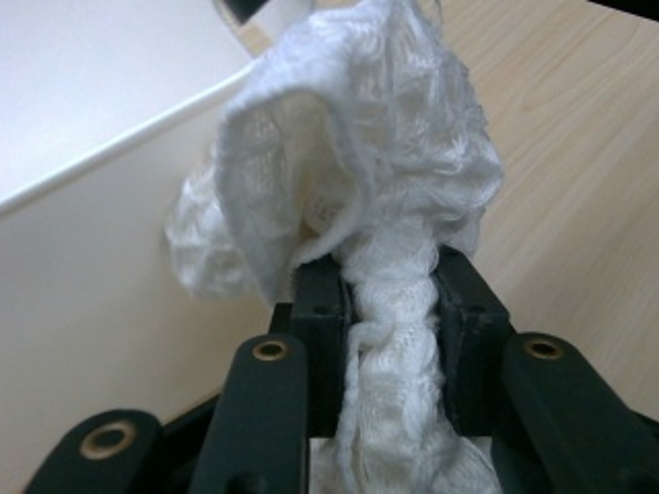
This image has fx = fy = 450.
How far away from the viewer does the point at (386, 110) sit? Around 77 millimetres.
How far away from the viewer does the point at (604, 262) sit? Around 218 millimetres.
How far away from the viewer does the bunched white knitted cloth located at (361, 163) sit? Around 76 millimetres.
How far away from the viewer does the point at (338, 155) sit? Around 77 millimetres.
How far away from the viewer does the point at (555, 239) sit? Around 229 millimetres.
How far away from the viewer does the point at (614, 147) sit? Around 255 millimetres.
